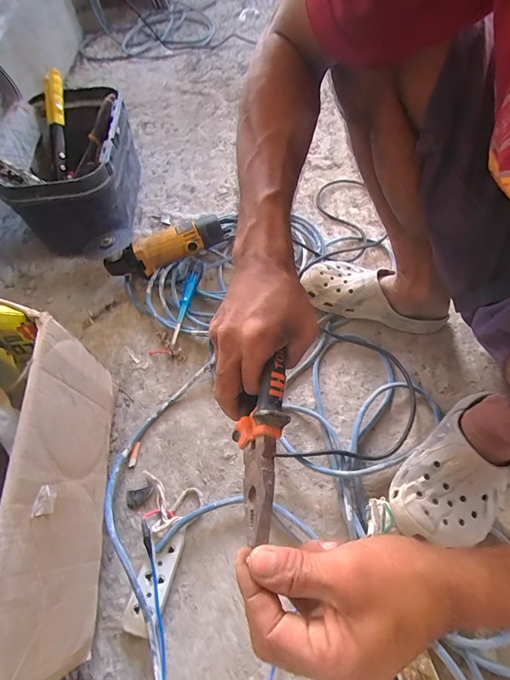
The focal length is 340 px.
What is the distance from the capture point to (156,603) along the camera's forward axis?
411mm

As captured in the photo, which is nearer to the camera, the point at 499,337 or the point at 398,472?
the point at 499,337

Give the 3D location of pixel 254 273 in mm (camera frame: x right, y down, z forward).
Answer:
(-1, -55, 280)

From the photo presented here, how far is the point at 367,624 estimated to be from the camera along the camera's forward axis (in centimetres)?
17.4

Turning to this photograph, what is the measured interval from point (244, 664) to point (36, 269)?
738 mm

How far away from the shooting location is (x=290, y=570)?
0.638 feet

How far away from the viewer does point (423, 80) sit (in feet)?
1.019

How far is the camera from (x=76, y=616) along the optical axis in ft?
1.188

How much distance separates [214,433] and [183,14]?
1.514 meters

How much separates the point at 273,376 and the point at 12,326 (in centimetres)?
33.1

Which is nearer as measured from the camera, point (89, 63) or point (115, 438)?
point (115, 438)

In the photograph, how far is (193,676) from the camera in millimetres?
385

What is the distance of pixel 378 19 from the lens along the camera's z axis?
0.244 m

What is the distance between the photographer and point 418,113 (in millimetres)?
331

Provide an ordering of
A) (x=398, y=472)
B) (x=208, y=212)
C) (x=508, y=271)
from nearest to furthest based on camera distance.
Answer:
(x=508, y=271)
(x=398, y=472)
(x=208, y=212)

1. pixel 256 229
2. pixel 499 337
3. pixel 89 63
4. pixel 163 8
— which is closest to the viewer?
pixel 256 229

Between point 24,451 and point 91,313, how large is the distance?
363 millimetres

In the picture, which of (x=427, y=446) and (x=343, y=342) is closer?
(x=427, y=446)

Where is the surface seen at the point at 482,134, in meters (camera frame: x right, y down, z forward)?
(0.218, -0.196, 0.325)

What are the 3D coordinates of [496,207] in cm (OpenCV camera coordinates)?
(26.3, -14.4, 37.0)

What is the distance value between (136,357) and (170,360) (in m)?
0.064

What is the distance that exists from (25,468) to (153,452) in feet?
0.694

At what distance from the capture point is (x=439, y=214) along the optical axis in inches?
15.54
